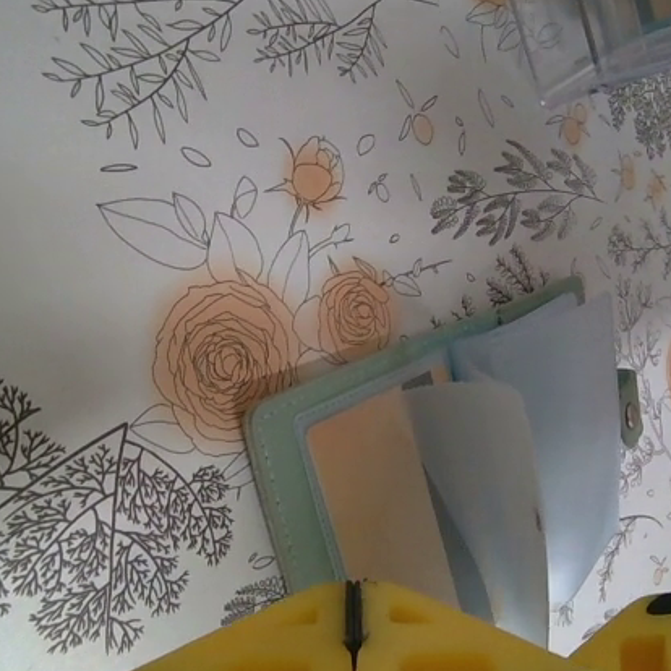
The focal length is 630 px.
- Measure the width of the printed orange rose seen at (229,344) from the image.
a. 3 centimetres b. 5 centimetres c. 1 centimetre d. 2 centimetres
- a
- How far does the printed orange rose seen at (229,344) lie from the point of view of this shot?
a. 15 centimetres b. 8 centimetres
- a
